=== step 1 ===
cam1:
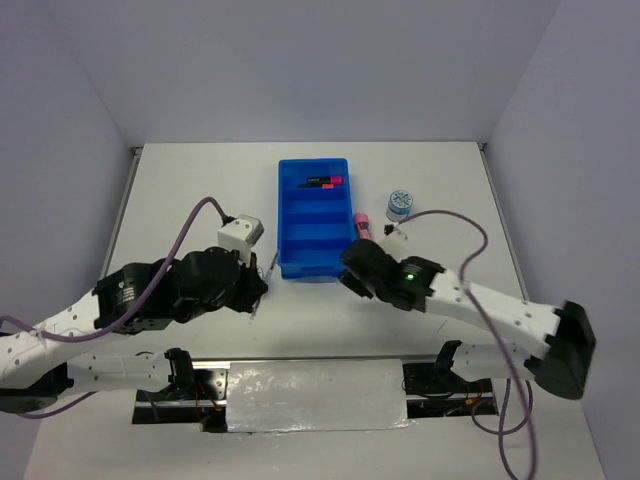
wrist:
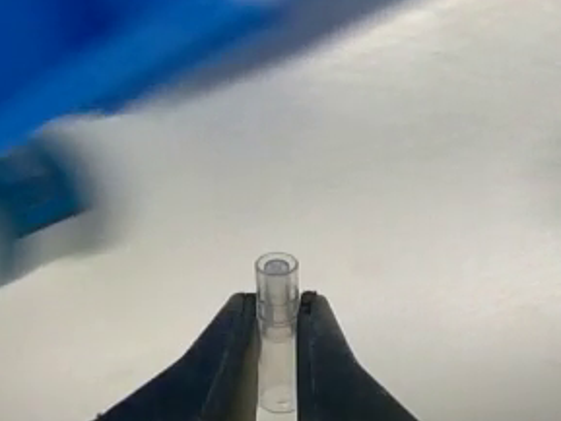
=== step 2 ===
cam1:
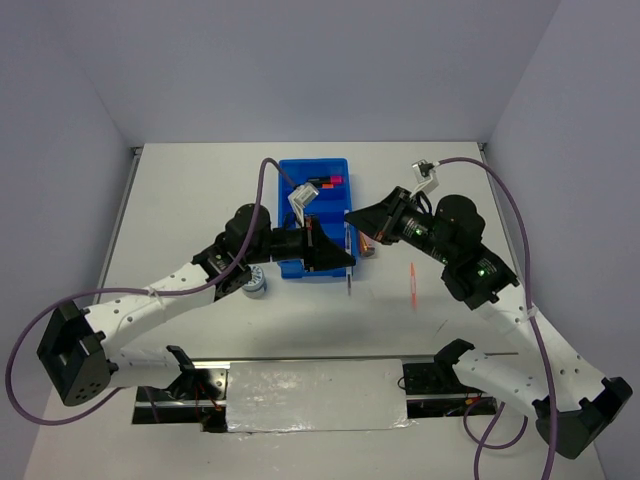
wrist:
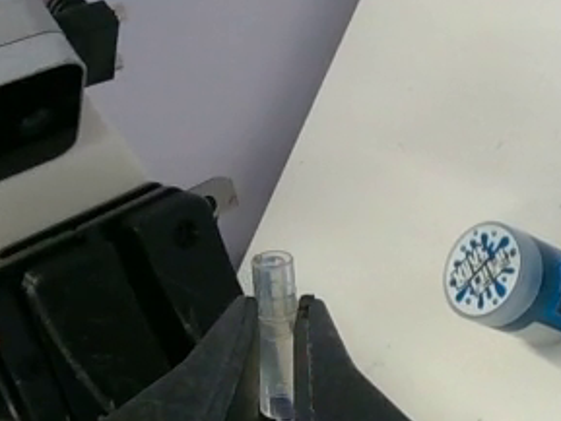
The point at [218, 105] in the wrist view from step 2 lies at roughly 84.0 cm from the camera.
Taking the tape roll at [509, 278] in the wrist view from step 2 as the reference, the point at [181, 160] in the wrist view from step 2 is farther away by 39.0 cm.
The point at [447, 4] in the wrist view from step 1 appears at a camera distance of 24.3 cm.
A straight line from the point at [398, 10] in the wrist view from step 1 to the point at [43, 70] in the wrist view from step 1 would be 13.6 cm long.
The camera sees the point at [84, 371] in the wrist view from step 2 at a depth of 18.2 cm.
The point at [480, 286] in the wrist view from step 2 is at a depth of 46.5 cm.
